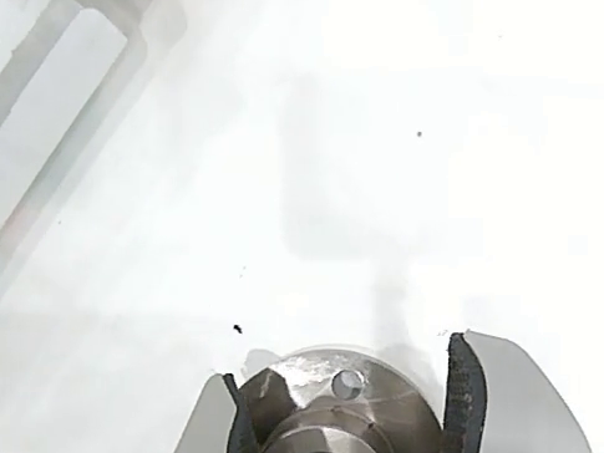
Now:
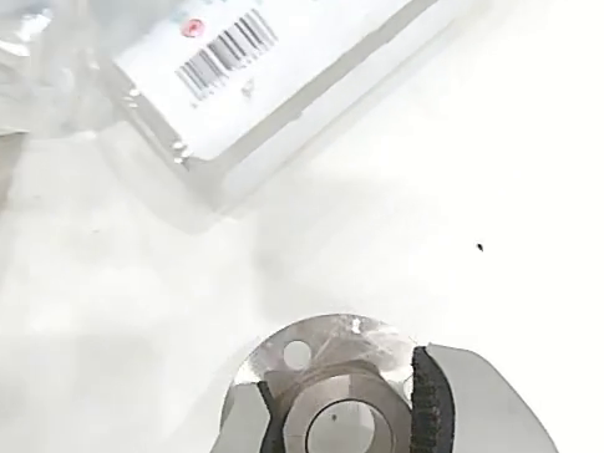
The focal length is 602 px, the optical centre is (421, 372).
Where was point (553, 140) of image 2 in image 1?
[302, 176]
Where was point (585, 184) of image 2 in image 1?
[356, 223]
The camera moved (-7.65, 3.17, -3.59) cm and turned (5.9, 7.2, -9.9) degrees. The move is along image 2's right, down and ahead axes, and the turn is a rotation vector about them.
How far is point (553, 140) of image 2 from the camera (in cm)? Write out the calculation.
In image 1: (302, 176)
Lens distortion: small
Corrected for the turn = (302, 176) rotated by (-5.9, -7.2, 9.9) degrees = (257, 214)
Disparity in x = 257 − 553 = -296 px
Pixels from centre = 257 − 421 = -164 px
Depth = (focal length × move right − pixels from centre × move ahead) ÷ disparity = (602 × (-7.65) − (-164) × (-3.59)) ÷ (-296) = (-4605.3 − 588.76) ÷ (-296) = -5194.06 ÷ (-296) = 17.5 cm
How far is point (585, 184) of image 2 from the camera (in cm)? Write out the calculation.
In image 1: (356, 223)
Lens distortion: small
Corrected for the turn = (356, 223) rotated by (-5.9, -7.2, 9.9) degrees = (302, 270)
Disparity in x = 302 − 585 = -283 px
Pixels from centre = 302 − 421 = -119 px
Depth = (focal length × move right − pixels from centre × move ahead) ÷ disparity = (602 × (-7.65) − (-119) × (-3.59)) ÷ (-283) = (-4605.3 − 427.21) ÷ (-283) = -5032.51 ÷ (-283) = 17.8 cm
